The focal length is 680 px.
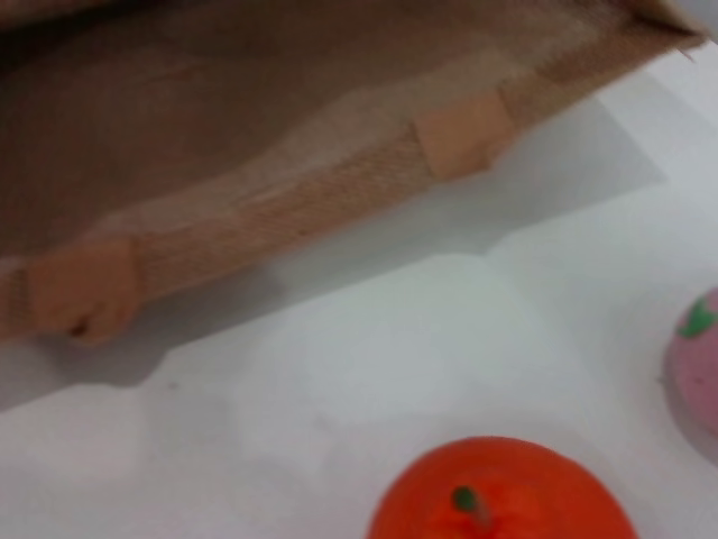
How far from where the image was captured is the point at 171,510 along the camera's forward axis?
0.271 m

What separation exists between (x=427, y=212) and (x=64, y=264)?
0.165 meters

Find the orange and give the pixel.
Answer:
[505, 499]

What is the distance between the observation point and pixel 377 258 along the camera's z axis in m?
0.318

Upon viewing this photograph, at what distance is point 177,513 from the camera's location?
10.63 inches

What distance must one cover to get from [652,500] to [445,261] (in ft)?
0.424

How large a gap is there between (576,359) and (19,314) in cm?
23.6

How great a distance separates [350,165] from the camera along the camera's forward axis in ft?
1.037

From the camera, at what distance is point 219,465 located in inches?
10.92

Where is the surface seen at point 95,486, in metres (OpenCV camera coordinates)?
(-0.108, 0.086, 0.275)

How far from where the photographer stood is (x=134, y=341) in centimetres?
30.3

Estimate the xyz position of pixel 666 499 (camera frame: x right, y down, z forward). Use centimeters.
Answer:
(11.6, 8.8, 26.5)

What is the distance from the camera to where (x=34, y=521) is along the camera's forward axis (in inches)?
10.55

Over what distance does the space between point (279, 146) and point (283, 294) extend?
7.4 centimetres

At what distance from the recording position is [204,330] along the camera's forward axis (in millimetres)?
304

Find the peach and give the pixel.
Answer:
(696,372)
